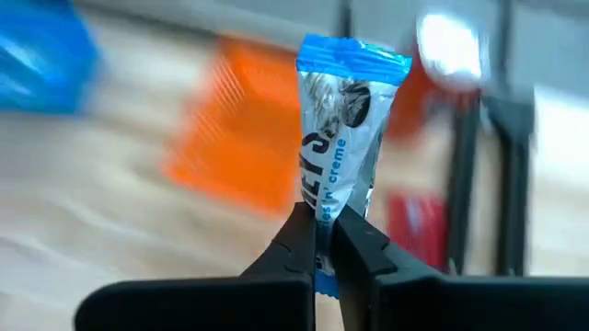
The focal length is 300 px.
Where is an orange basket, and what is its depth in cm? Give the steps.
Location: (234, 161)
Opposite edges: (224, 198), (272, 48)
Apparent size = sqrt((272 - 224)**2 + (198 - 48)**2) = 157 px
Real size ~ 15.9 cm
Depth = focal length * real size / apparent size = 300 * 15.9 / 157 = 30.4 cm
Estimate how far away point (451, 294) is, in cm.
3.5
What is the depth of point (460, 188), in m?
0.304
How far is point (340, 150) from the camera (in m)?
0.085
